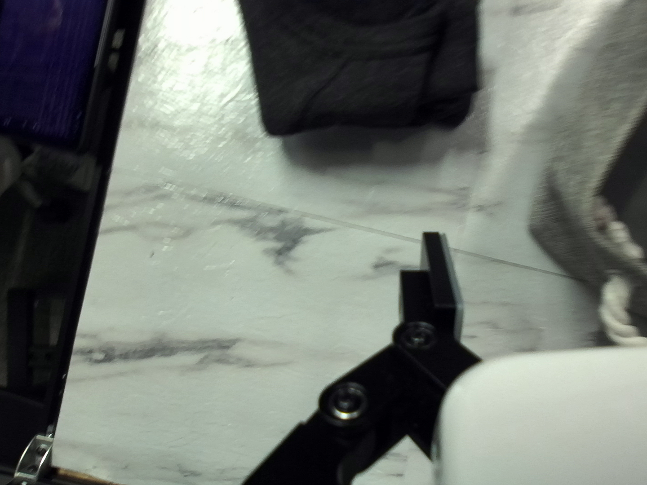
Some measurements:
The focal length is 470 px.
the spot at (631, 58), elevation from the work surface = 3.3 inches
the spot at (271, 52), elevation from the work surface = 2.1 inches
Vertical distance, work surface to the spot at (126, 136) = 0.0 inches
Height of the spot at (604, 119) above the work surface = 3.5 inches
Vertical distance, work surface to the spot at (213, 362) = 0.0 inches
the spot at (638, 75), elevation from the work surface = 3.8 inches
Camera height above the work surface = 16.2 inches
